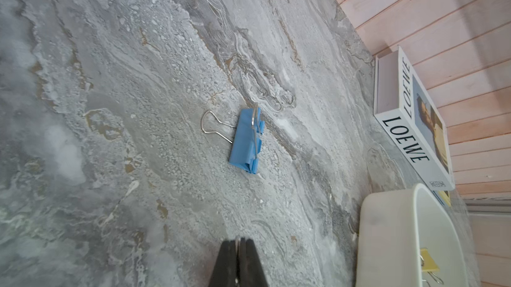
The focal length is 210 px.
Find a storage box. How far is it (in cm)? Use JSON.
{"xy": [406, 113], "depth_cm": 36.0}
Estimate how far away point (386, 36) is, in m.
0.45
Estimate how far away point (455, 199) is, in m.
0.58
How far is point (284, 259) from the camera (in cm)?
18.7
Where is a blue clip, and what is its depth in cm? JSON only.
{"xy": [245, 151], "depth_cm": 16.9}
